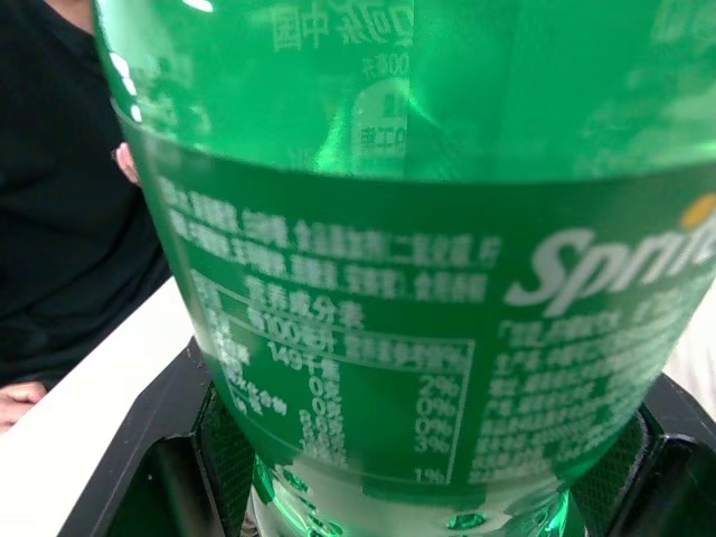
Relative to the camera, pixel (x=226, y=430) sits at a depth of 6.7 cm.
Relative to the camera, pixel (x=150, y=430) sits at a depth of 5.9 cm.
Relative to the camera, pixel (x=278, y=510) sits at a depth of 7.5 cm.
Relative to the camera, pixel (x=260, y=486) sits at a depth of 7.6 cm.
